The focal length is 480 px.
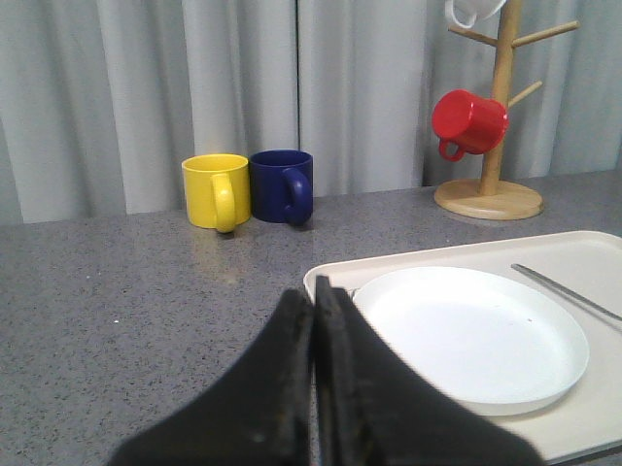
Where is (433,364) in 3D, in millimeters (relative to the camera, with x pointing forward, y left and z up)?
(374, -95, -120)

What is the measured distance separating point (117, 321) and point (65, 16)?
42.2 cm

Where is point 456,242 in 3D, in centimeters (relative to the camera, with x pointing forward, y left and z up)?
(58.3, -17.6, -3.8)

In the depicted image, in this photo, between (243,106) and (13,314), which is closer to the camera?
(13,314)

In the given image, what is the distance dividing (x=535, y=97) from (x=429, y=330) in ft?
1.72

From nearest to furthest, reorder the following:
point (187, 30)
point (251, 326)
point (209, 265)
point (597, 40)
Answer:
1. point (251, 326)
2. point (209, 265)
3. point (187, 30)
4. point (597, 40)

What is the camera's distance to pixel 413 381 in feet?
0.25

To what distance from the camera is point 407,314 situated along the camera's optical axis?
437 millimetres

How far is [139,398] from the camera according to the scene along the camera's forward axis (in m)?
0.35

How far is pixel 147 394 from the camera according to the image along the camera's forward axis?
13.82 inches

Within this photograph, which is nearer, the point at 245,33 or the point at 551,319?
the point at 551,319

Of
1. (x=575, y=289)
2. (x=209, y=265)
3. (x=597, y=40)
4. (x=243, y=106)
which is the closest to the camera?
(x=575, y=289)

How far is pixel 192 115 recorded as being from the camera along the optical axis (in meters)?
0.67

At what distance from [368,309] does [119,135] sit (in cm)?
42.5

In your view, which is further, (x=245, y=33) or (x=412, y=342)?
(x=245, y=33)

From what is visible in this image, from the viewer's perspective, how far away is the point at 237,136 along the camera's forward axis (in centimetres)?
70.4

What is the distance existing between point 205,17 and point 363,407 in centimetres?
64.0

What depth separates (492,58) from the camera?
0.73 meters

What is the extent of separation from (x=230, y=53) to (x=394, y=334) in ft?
1.47

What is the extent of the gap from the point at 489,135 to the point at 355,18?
0.25 metres

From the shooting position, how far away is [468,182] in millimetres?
757

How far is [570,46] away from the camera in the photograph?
74.9 centimetres

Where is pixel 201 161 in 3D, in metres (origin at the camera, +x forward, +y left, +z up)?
(0.668, 0.155, 0.070)
